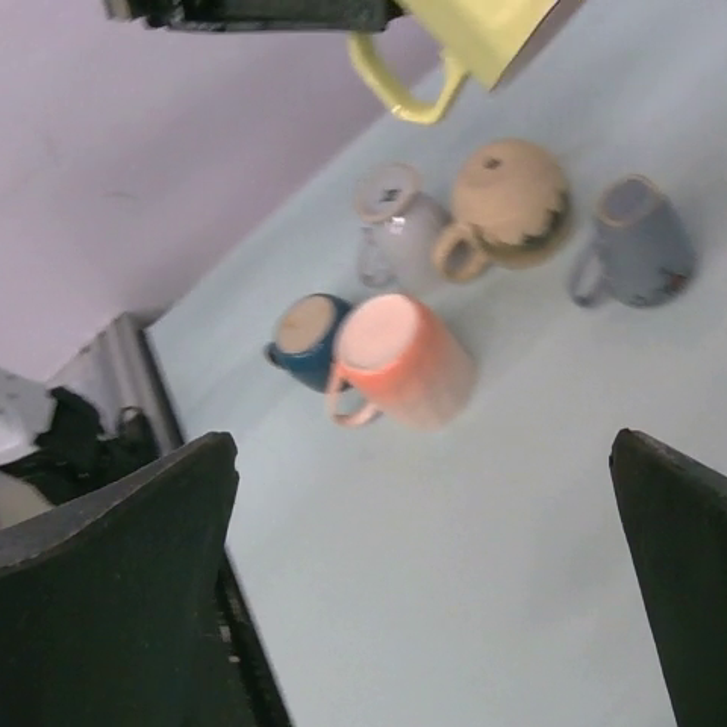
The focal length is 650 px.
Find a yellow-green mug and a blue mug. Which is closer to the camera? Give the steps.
Yellow-green mug: at (489, 34), depth: about 20.4 cm
Blue mug: at (299, 352), depth: about 57.3 cm
Compare the depths: 20.4 < 57.3
Closer: yellow-green mug
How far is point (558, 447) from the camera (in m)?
0.477
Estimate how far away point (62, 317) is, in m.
0.851
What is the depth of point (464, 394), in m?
0.533
